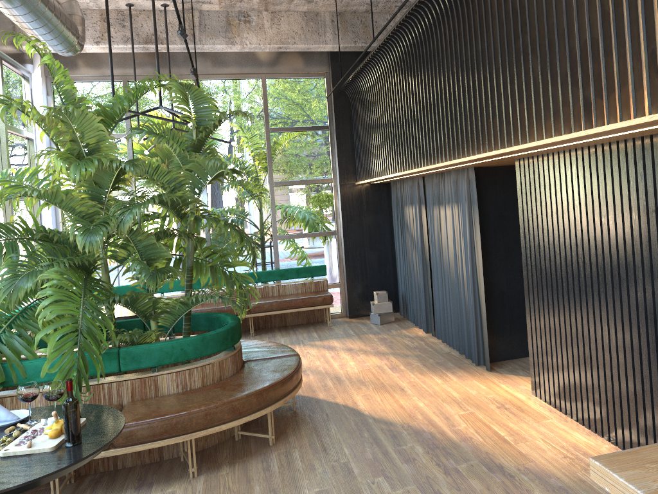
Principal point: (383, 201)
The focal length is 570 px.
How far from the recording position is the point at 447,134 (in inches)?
197

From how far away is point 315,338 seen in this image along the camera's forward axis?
754 cm

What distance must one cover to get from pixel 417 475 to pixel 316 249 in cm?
540

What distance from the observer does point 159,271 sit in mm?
4376

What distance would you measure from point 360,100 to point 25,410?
231 inches

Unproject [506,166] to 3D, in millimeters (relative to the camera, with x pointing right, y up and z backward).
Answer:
(1291, 367, -5980)

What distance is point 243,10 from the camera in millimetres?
7699

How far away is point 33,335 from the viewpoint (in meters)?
4.29

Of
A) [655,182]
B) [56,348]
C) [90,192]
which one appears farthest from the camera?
[90,192]

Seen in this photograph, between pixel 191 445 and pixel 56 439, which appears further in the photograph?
pixel 191 445

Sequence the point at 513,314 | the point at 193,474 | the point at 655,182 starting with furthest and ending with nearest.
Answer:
the point at 513,314
the point at 193,474
the point at 655,182

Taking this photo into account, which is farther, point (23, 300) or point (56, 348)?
point (23, 300)

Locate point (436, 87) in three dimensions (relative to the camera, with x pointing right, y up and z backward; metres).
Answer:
(0.48, 1.04, -5.21)

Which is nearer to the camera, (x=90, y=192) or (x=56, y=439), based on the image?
(x=56, y=439)

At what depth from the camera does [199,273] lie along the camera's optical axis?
18.1 feet

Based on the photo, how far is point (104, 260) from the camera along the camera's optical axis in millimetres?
4682

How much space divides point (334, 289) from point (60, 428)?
20.4 ft

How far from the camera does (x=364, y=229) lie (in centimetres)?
875

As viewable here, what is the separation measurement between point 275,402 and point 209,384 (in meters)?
0.54

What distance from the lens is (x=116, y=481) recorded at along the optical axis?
152 inches

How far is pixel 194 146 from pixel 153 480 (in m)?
2.59

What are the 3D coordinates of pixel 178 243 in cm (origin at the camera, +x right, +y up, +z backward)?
(-188, -39, -523)

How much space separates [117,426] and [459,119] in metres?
3.25
